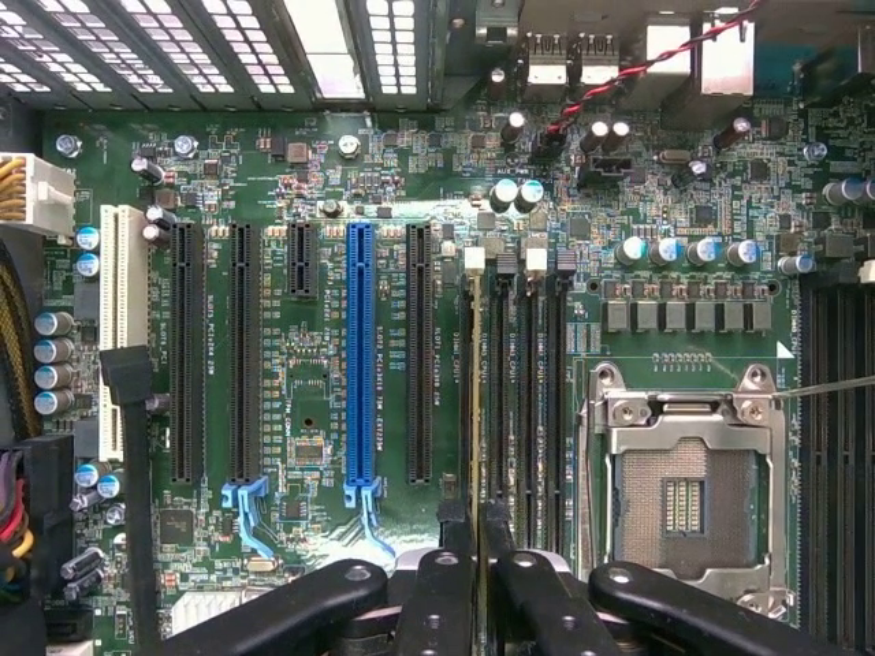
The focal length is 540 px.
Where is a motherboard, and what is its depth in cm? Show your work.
Position in the image: (397, 315)
Endpoints: (60, 384), (799, 363)
Size in pixels = √((799 - 60)² + (384 - 363)²) = 739 px
Physical size ≈ 26.6 cm
Depth = focal length × physical size / size in pixels = 540 × 26.6 / 739 = 19.4 cm
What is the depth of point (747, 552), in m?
0.192
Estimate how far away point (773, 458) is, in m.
0.194
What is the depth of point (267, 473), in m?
0.193
